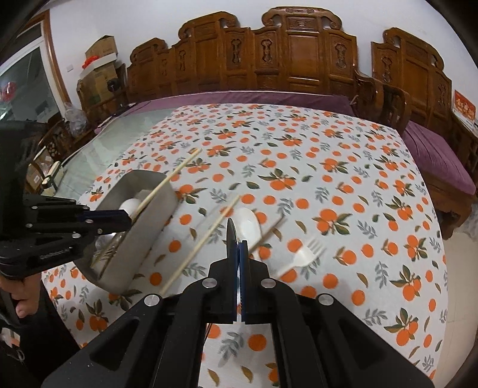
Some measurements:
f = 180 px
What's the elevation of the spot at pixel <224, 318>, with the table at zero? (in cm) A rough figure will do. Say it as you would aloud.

fourteen centimetres

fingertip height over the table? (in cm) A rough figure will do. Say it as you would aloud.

ten centimetres

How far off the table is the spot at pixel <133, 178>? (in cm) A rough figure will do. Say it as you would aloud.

four centimetres

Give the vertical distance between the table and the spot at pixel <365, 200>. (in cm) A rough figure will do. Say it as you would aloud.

zero centimetres

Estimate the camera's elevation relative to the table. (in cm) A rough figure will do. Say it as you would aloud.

twenty-two centimetres

